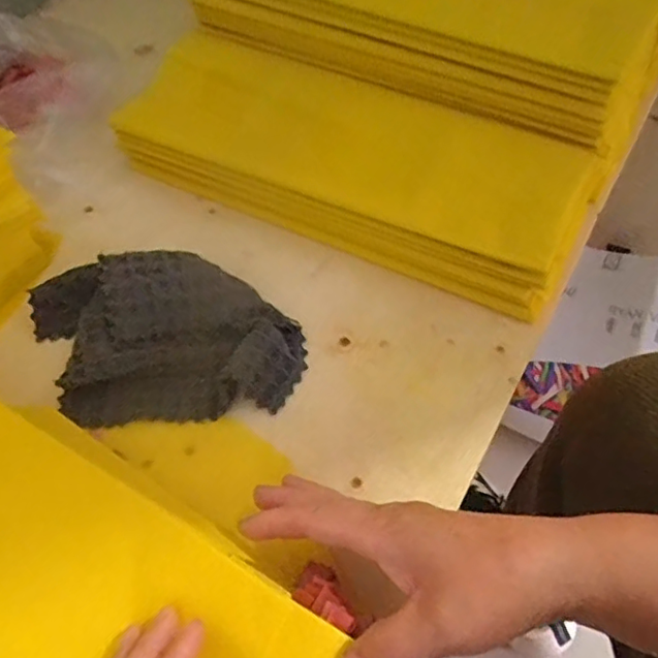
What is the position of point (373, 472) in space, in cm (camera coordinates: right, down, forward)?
(2.8, 9.0, 37.7)

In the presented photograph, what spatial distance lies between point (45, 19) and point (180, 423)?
429mm

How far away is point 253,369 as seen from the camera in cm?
39.5

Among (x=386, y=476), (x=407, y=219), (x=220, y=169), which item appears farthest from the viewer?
(x=220, y=169)

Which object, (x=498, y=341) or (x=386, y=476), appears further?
(x=498, y=341)

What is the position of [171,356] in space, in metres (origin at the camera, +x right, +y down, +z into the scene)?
(-0.106, 0.019, 0.408)

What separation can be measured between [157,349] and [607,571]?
0.29 metres

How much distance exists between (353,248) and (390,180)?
2.29 inches

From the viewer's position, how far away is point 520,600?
0.24 meters

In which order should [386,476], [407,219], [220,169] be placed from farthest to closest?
[220,169], [407,219], [386,476]

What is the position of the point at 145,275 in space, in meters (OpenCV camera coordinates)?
(-0.129, -0.038, 0.422)

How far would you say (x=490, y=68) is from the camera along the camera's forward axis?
434 millimetres

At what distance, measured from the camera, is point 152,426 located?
15.65 inches

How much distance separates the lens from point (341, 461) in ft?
1.25

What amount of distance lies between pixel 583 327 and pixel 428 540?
577mm

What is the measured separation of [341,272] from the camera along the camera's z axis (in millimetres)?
454

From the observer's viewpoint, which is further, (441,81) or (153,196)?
(153,196)

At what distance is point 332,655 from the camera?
0.879ft

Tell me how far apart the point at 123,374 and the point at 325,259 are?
17.0 cm

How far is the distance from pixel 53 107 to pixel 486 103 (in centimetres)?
36.8

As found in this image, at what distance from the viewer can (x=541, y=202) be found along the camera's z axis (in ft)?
1.36

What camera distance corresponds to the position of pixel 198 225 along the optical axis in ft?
1.62
